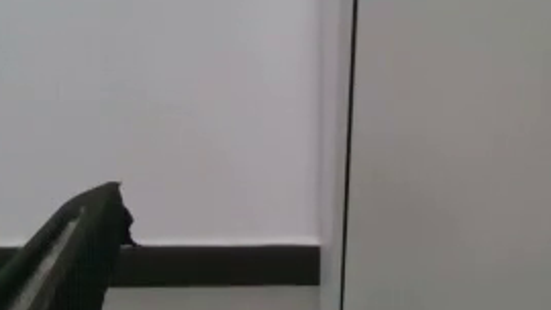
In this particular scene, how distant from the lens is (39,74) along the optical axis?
0.725 m

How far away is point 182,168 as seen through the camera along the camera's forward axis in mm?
779

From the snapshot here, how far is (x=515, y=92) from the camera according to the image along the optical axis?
17.69 inches

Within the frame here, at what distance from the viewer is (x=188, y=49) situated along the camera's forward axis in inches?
27.84

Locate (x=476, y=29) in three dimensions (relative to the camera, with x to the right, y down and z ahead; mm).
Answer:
(127, -79, 425)

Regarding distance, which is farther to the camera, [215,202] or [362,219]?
[215,202]

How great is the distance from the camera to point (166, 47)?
707 mm

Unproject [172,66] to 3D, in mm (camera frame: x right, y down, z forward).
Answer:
(-106, -89, 715)

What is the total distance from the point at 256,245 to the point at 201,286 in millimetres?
96

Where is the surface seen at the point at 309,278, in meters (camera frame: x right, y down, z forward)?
(0.043, 0.160, 0.851)

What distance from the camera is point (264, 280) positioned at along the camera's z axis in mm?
854

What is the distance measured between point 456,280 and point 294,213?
0.974 feet

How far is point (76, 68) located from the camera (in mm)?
720

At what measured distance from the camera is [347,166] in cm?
48.6

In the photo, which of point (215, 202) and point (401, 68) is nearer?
point (401, 68)

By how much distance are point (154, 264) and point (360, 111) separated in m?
0.467

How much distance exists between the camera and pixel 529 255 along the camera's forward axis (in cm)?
52.9

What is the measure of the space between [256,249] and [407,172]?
381 millimetres

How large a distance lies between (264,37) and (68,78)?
21.0 centimetres

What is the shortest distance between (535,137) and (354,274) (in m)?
0.178
